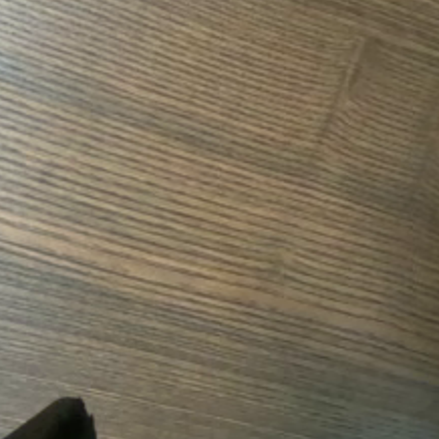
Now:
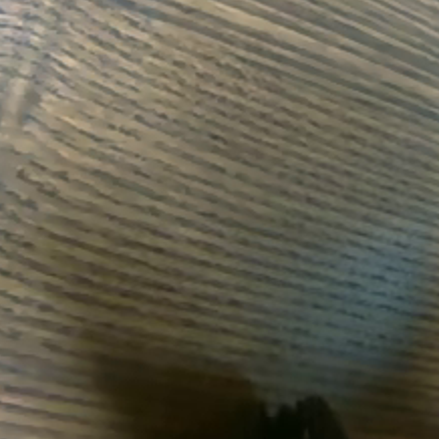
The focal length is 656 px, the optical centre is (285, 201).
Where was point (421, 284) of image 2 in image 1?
out of view
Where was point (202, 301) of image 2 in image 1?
out of view
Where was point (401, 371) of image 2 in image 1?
out of view
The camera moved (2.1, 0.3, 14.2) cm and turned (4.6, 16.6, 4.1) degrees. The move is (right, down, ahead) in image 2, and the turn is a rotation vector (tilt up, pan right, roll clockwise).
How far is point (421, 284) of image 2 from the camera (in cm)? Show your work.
Same point in image 1: out of view, so can't triangulate
Depth by eye ≈ 11.3 cm
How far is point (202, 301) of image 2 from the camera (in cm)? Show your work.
Same point in image 1: out of view, so can't triangulate
Depth by eye ≈ 9.4 cm
